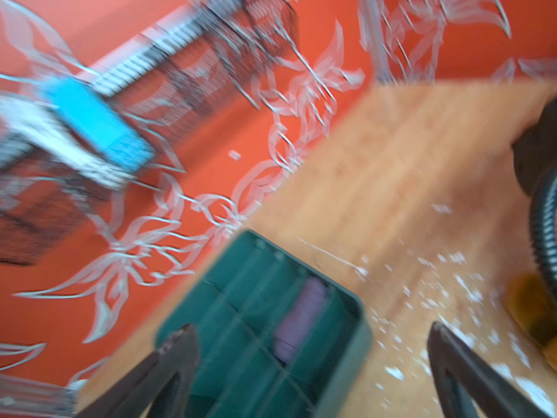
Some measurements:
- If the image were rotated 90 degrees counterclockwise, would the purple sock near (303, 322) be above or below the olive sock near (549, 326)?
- Below.
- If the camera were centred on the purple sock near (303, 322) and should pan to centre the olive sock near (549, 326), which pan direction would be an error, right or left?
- Left.
